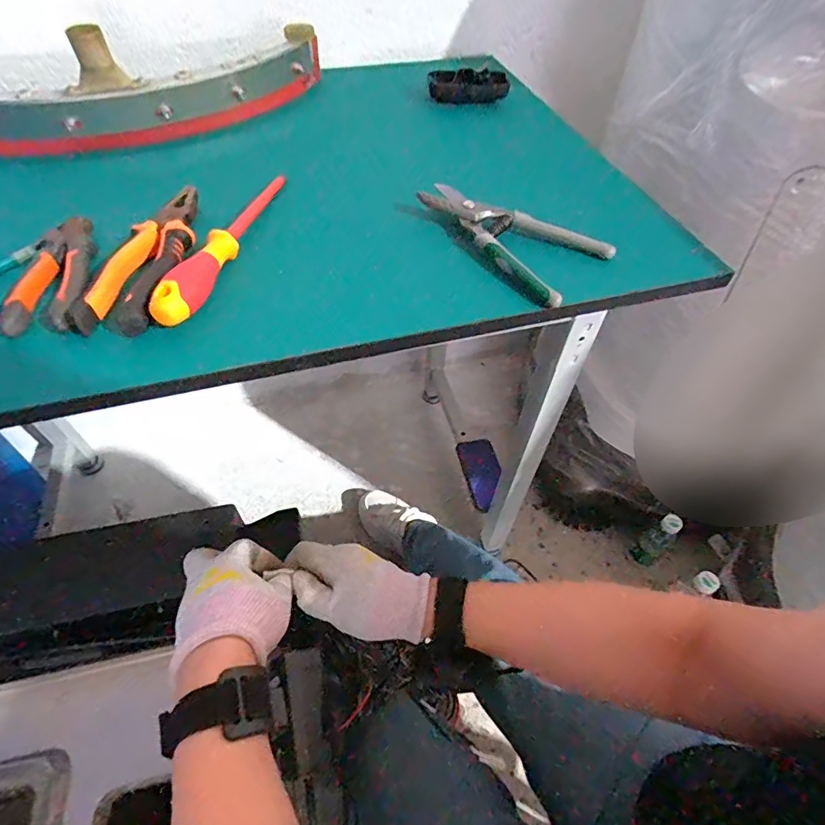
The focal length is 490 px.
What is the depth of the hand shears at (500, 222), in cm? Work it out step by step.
Edges: (417, 192), (609, 260)
True size across the line of sight: about 19.7 cm
Size in pixels = sqrt((609 - 417)^2 + (260 - 192)^2) = 204 px
Distance from the camera = focal length * true size / size in pixels = 490 * 19.7 / 204 = 47.3 cm
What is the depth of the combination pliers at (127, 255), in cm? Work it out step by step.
Edges: (196, 188), (84, 336)
True size across the line of sight: about 16.4 cm
Size in pixels = sqrt((196 - 84)^2 + (336 - 188)^2) = 186 px
Distance from the camera = focal length * true size / size in pixels = 490 * 16.4 / 186 = 43.2 cm
